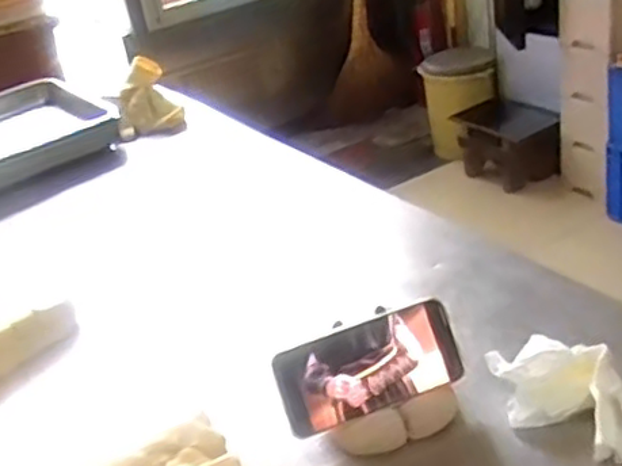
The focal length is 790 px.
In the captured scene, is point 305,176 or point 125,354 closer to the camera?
point 125,354

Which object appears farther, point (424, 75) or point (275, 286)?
point (424, 75)

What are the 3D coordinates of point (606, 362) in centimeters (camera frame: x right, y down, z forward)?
(23.5, 10.3, 63.6)

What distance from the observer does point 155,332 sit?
0.89 meters

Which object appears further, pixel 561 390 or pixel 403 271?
pixel 403 271

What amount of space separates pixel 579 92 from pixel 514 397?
6.018ft

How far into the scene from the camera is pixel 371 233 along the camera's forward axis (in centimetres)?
97.8

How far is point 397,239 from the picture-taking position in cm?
95.3

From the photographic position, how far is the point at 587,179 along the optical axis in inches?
92.31

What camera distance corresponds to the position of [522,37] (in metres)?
2.36

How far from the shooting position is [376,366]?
0.66 meters

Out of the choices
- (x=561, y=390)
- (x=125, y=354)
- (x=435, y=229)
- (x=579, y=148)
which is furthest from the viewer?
(x=579, y=148)

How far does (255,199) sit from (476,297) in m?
0.45

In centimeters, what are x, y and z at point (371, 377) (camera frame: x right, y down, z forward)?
(5.0, 11.9, 65.3)

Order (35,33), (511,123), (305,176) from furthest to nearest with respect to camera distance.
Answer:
(511,123) → (35,33) → (305,176)

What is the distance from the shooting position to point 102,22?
8.736ft

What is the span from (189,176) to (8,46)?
94.2 centimetres

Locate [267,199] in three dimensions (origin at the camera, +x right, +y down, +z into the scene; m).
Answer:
(-0.064, -0.049, 1.172)

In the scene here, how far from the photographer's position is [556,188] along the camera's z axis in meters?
2.46

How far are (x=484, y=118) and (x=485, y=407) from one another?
84.17 inches

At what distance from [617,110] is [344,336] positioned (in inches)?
68.87

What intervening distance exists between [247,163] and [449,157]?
1.64 m

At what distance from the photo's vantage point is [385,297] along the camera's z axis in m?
0.87
